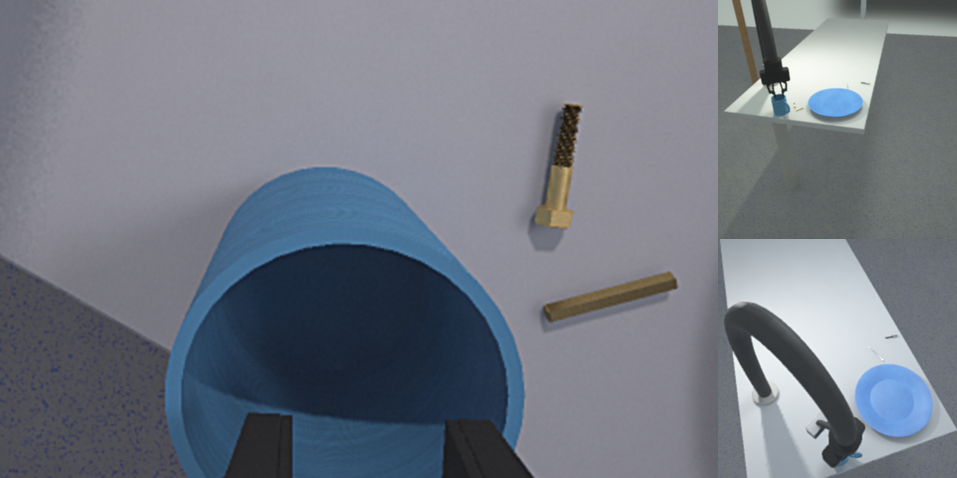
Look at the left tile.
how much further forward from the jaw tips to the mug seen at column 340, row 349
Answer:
8.4 centimeters
